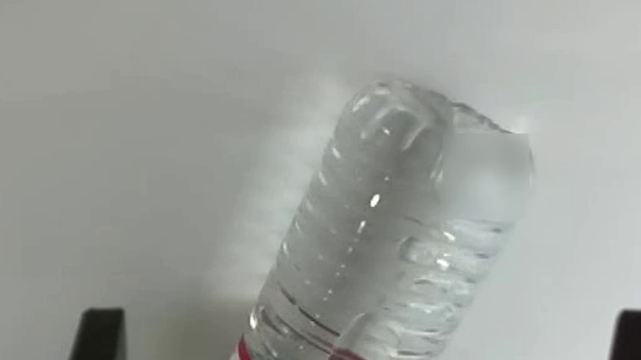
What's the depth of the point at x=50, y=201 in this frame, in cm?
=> It's roughly 32.2 cm from the lens.
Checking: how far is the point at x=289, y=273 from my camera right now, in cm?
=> Around 28.8 cm.
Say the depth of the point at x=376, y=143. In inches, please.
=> That's 10.8 in.
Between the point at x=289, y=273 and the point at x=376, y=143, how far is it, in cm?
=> Around 5.0 cm, point to point.
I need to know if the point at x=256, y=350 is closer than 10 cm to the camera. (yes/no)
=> No.
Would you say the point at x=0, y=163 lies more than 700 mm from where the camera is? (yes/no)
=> No.
